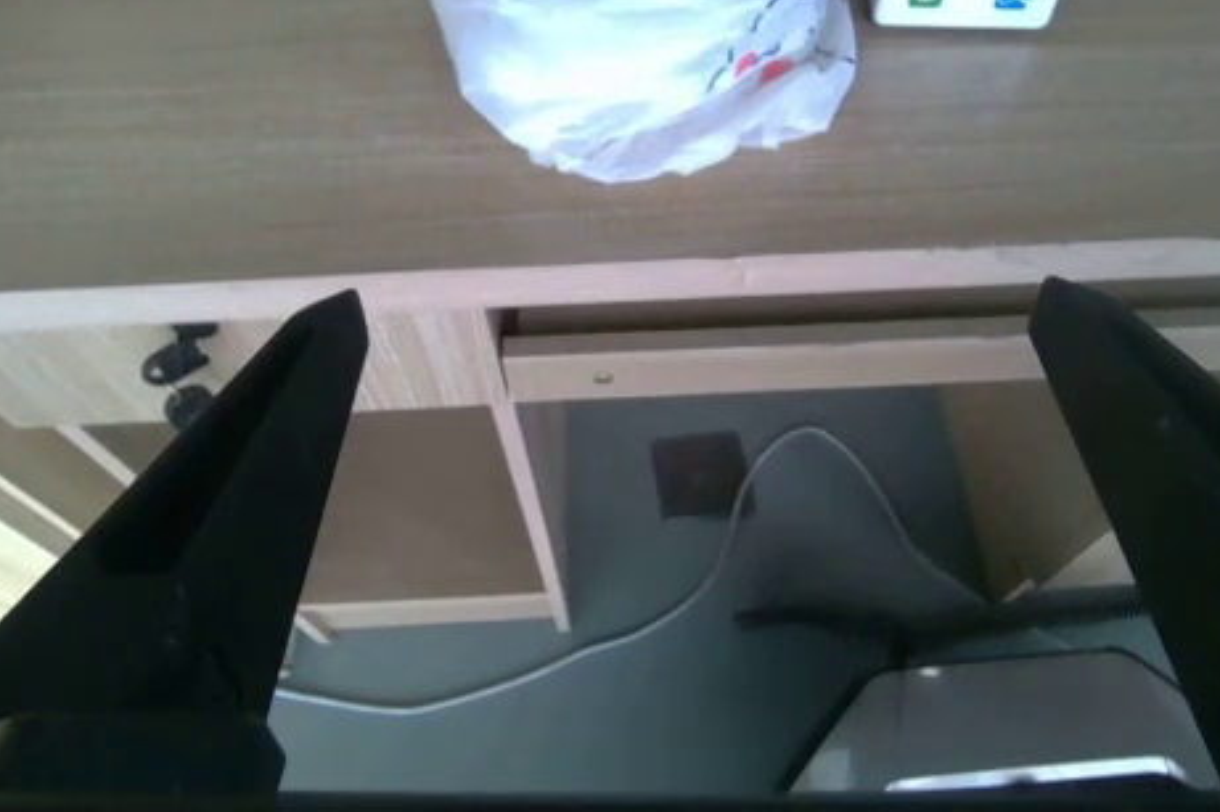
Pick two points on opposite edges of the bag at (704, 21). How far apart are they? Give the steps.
Actual size ≈ 19.8 cm
Opposite edges: (440, 21), (850, 21)
Size in the image = 850 - 440 = 410 px
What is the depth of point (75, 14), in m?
0.489
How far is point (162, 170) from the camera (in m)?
0.421
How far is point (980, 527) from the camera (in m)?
1.034
